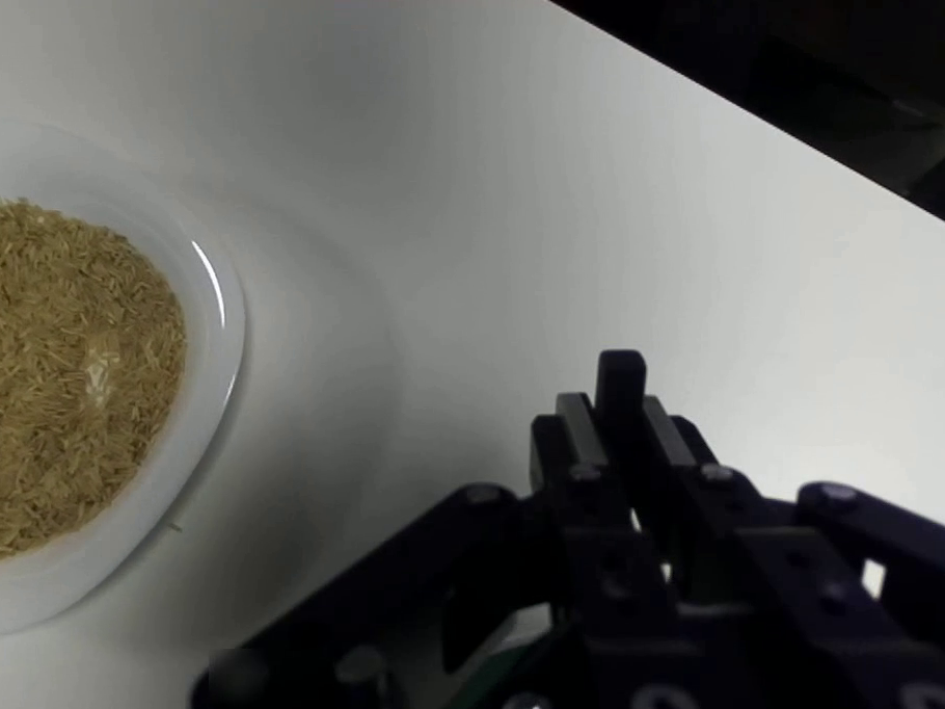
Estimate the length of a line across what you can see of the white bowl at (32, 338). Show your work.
Real size ≈ 22.4 cm
Opposite edges: (32, 126), (32, 624)
Size in the image = 624 - 126 = 498 px
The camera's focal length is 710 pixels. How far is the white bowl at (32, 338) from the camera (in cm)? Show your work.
Depth = focal length · real size / size in the image = 710 · 22.4 / 498 = 31.9 cm
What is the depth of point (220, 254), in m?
0.336
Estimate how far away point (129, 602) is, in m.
0.318
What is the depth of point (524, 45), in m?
0.364
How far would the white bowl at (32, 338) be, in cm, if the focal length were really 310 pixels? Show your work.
Depth = focal length · real size / size in the image = 310 · 22.4 / 498 = 13.9 cm
